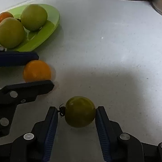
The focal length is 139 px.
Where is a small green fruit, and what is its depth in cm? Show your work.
Location: (80, 111)
Endpoints: (69, 98), (88, 125)
Size in pixels = sqrt((88 - 69)**2 + (125 - 98)**2) = 33 px
Real size ~ 2.8 cm
Depth = focal length * real size / size in pixels = 139 * 2.8 / 33 = 11.8 cm
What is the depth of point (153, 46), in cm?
19.5
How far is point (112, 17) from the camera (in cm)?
25.9
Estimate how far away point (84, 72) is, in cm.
17.5
